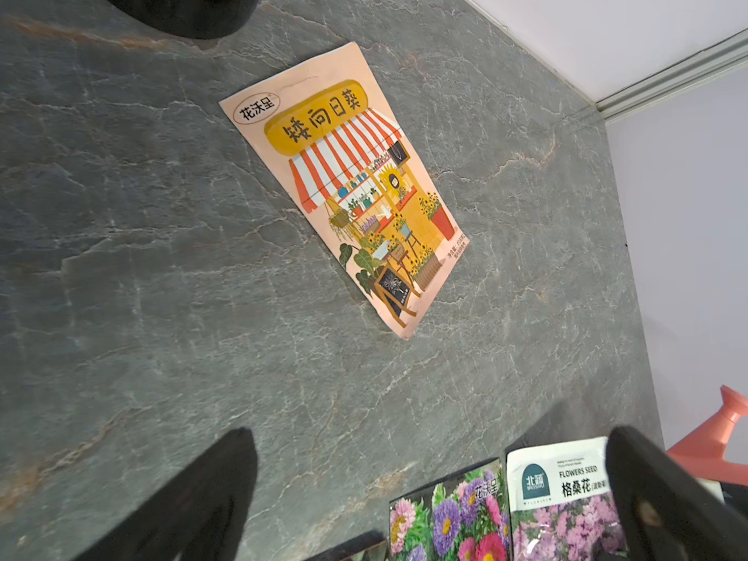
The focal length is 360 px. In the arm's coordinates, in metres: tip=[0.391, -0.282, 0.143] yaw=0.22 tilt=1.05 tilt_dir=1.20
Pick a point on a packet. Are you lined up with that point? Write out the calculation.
Packet: pixel (449, 521)
Spot straight below the gripper: (251, 418)
Error right in the image ≈ 0.140 m
Error up in the image ≈ -0.068 m
Image right, in the arm's axes = (cos(yaw), sin(yaw)) = (cos(0.22), sin(0.22)) = (0.976, 0.218)
Image up, in the arm's axes = (-sin(yaw), cos(yaw)) = (-0.218, 0.976)
Move = error right × image right + error up × image up = 0.140 × (0.976, 0.218) + (-0.068) × (-0.218, 0.976) = (0.151, -0.036) m
New position = tip + move = (0.391, -0.282) + (0.151, -0.036) = (0.542, -0.318) m
Distance to move = √(0.151² + (-0.036)²) = 0.155 m
Lined up (within 0.02 m)? 0.155 ≥ 0.02, so no
